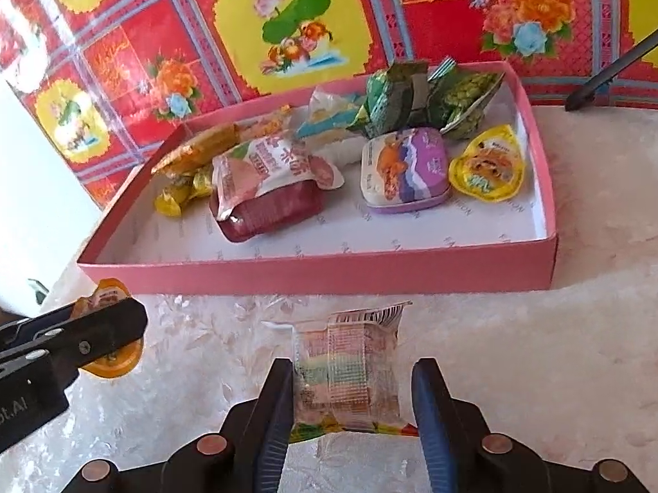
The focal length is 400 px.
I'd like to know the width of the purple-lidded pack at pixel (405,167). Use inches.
about 1.8 inches
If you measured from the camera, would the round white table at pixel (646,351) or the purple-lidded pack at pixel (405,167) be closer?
the round white table
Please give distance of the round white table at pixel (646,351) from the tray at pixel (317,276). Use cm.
about 14.2 centimeters
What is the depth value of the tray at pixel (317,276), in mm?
about 169 millimeters
